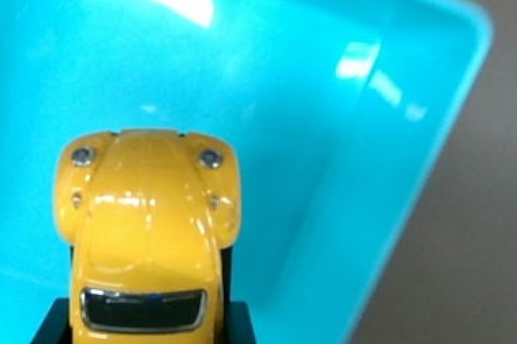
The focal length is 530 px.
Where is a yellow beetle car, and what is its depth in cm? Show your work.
Position in the image: (146, 198)
Opposite edges: (70, 299), (224, 299)
Apparent size = 224 − 70 = 154 px
Actual size ≈ 3.8 cm
Distance = focal length × actual size / apparent size = 530 × 3.8 / 154 = 13.1 cm
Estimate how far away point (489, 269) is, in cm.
34.4
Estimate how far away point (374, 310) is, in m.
0.353
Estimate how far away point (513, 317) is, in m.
0.350
